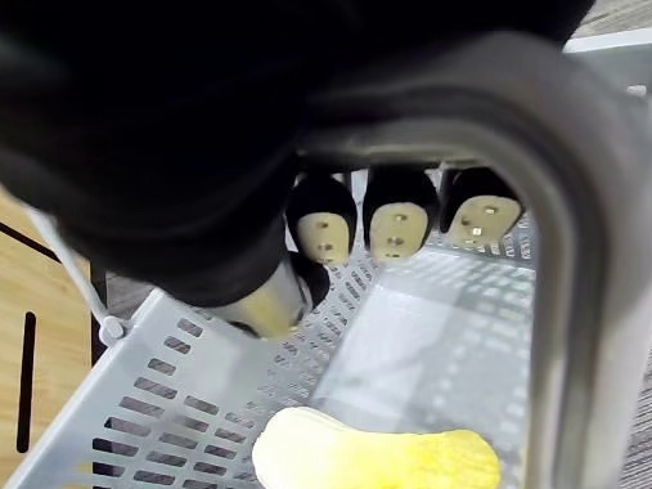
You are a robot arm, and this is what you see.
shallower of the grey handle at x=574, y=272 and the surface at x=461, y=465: grey handle at x=574, y=272
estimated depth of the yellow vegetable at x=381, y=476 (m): 0.248
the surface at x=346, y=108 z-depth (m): 0.064
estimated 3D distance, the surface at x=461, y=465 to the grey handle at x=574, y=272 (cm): 25.3
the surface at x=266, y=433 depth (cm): 29.5
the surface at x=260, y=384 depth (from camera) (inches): 11.9
